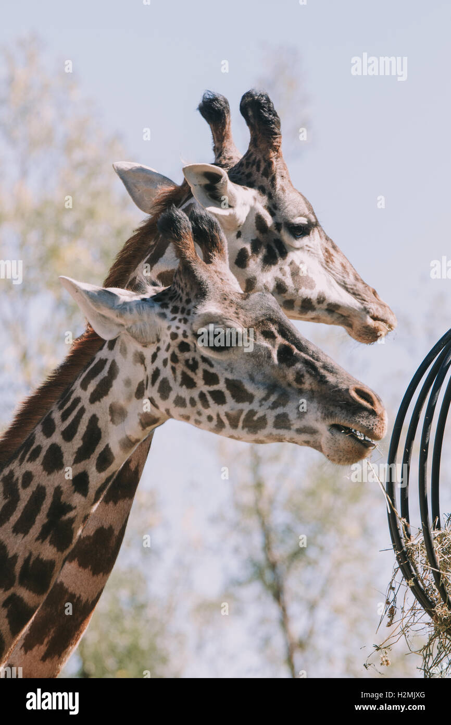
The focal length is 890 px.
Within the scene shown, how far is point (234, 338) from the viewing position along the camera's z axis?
500cm

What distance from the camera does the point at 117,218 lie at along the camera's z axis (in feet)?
66.4

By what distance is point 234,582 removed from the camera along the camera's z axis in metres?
19.6

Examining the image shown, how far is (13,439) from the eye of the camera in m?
5.88

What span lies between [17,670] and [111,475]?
1.48 meters

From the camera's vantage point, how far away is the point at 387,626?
5312 millimetres

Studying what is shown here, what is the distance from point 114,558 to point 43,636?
68 centimetres

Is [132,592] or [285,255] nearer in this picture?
[285,255]

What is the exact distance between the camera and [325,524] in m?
19.8

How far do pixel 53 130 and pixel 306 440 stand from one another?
1731 cm

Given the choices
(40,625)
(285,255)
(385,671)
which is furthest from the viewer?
(385,671)

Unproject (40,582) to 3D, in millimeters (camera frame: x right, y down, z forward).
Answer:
(-1056, 1256, 5070)

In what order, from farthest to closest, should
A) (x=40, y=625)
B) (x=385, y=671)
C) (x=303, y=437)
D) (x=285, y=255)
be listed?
(x=385, y=671) > (x=285, y=255) > (x=40, y=625) > (x=303, y=437)

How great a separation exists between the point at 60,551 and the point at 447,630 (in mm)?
2339

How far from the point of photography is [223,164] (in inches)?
326

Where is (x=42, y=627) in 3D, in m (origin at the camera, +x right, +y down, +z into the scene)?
(-1.20, 1.74, 5.84)

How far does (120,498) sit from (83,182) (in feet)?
50.9

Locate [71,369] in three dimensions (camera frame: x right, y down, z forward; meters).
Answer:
(-1.04, 0.05, 5.95)

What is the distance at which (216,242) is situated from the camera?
564 cm

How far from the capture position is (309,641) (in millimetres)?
18656

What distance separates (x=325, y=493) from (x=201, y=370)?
15.3 m

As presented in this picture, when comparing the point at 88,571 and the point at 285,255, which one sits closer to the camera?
the point at 88,571

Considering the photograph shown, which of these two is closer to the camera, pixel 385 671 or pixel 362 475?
pixel 362 475
